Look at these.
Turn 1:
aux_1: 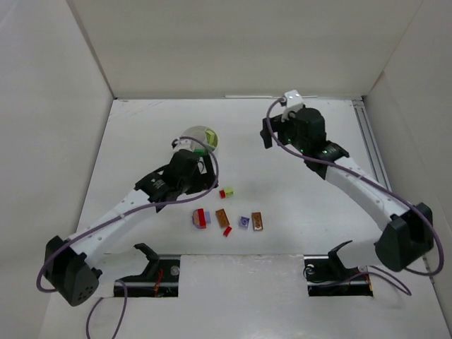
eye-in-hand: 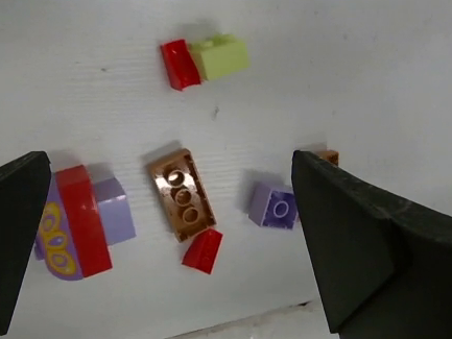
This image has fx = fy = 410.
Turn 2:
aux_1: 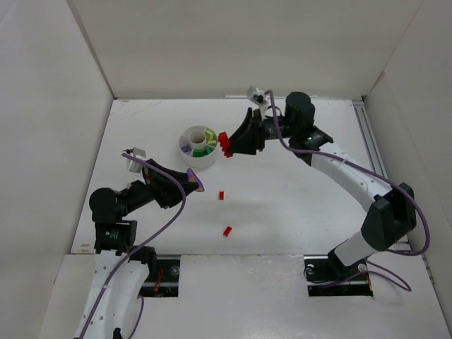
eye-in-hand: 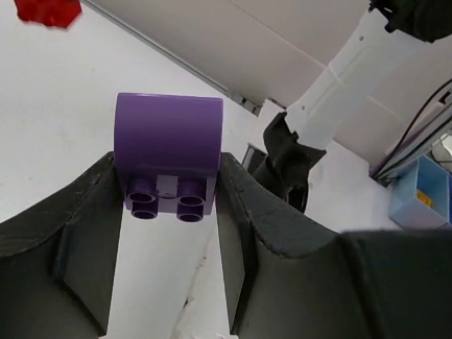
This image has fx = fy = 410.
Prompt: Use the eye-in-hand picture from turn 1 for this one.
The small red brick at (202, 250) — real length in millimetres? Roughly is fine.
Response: Approx. 32mm

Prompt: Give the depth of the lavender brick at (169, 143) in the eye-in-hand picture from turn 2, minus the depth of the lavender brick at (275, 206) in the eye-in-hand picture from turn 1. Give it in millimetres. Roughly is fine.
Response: -192mm

